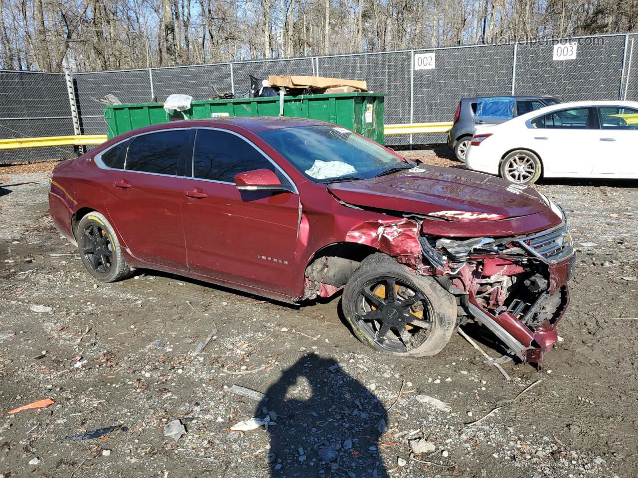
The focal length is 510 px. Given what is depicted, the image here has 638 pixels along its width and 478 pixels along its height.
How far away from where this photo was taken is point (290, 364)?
3715 millimetres

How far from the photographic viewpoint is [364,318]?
3.81 meters

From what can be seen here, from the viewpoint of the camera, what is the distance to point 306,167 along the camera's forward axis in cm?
406

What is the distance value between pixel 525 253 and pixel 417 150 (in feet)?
47.1

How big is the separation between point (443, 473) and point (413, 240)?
1434 mm

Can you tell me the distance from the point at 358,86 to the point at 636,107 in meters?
5.27

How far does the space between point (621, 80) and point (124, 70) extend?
16367mm

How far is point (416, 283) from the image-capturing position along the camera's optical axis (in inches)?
136

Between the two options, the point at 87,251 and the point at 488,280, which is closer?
the point at 488,280

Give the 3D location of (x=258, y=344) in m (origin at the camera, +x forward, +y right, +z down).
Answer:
(4.04, -0.48, 0.84)

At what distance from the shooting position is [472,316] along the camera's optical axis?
355cm

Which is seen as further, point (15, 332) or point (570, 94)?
point (570, 94)

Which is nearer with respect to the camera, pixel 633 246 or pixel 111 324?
pixel 111 324

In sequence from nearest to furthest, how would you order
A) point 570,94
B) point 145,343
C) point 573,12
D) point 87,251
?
point 145,343 → point 87,251 → point 570,94 → point 573,12

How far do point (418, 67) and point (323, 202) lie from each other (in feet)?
46.6

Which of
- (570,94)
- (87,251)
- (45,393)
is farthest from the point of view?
(570,94)

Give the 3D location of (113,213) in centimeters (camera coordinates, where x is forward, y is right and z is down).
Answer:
(508, -206, -26)

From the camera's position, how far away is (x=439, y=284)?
343 cm

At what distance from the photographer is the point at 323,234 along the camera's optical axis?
3.76 meters

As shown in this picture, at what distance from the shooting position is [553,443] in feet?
9.23

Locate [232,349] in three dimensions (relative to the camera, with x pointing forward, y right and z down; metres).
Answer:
(3.98, -0.68, 0.87)

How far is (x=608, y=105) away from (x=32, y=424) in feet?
31.6

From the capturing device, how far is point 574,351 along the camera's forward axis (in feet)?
12.3
